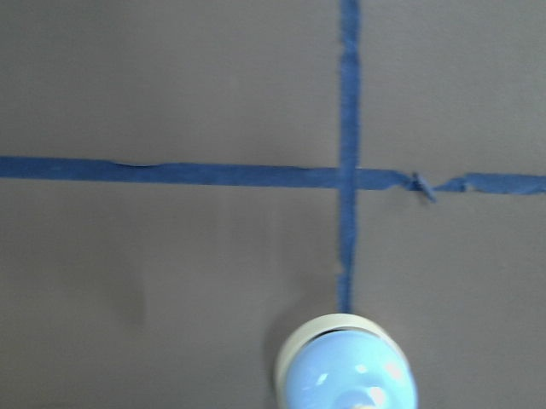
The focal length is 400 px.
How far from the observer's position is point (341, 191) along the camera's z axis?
0.635 ft

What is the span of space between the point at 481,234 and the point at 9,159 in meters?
0.23

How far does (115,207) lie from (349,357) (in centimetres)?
12.6

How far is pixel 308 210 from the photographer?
0.19 m

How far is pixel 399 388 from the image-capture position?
0.17 m

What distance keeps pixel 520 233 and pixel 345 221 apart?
0.299ft

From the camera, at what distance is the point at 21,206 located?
0.601 feet

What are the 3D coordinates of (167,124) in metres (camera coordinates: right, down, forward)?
(-0.049, -0.038, 0.185)

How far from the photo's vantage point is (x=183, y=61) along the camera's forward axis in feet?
0.60

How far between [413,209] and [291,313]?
0.08 metres

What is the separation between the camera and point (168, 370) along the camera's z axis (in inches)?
7.68

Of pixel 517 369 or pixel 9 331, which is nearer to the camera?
pixel 9 331

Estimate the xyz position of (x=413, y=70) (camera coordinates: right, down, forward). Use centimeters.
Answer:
(6.7, -6.6, 19.1)

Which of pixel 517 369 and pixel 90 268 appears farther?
pixel 517 369

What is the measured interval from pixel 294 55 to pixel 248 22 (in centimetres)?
2.6

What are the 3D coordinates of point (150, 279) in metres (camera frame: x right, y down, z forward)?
(-0.059, 0.035, 0.191)

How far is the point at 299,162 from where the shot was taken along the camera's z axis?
0.19m

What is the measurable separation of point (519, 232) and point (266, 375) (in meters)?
0.15

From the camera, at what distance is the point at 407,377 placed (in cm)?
17.3

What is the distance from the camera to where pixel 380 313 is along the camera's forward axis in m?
0.20

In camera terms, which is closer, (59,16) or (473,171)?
(59,16)
